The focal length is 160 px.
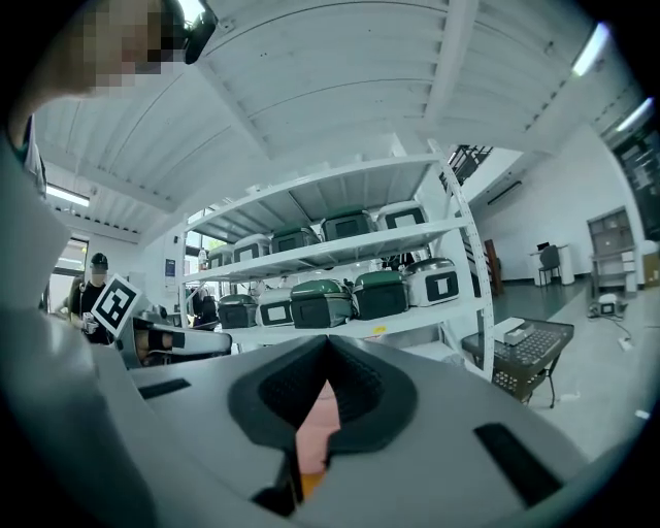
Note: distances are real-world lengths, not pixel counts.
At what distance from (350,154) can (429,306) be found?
167.2 cm

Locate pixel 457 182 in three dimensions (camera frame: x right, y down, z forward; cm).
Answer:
(71.3, -44.8, 67.9)

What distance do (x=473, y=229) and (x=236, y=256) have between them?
1.520m

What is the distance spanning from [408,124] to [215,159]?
233.2 centimetres

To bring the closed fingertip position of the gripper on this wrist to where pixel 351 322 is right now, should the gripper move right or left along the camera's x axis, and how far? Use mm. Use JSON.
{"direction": "right", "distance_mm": 115}

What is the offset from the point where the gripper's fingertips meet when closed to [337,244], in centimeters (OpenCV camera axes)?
(4.0, -13.2, 63.7)

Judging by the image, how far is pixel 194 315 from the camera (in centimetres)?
318.7

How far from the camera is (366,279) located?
825 mm

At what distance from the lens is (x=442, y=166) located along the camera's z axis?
2.334 ft

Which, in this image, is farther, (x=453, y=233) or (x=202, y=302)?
(x=202, y=302)

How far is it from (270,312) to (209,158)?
199.7cm

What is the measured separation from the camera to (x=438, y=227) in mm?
669

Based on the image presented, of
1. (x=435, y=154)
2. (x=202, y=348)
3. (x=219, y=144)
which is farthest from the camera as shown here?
(x=219, y=144)

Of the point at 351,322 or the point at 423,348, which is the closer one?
the point at 351,322

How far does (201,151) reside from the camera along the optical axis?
127.1 centimetres

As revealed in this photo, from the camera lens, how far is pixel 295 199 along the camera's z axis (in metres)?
1.045

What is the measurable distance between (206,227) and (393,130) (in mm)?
2091

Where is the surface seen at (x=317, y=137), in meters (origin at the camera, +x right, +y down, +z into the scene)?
(-0.158, -1.413, 1.502)

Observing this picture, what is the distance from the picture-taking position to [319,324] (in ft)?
2.572

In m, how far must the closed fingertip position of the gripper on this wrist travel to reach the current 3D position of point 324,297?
0.692

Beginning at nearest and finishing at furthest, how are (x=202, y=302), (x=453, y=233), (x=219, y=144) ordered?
(x=453, y=233) < (x=219, y=144) < (x=202, y=302)

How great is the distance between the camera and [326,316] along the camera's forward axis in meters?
0.770

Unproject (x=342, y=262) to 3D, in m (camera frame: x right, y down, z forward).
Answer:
(0.103, 0.011, 1.335)

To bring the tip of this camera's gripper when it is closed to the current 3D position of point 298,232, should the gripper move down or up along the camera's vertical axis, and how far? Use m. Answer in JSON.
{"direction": "up", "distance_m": 0.237}

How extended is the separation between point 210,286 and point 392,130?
5.848 metres

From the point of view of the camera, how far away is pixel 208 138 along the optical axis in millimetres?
1166
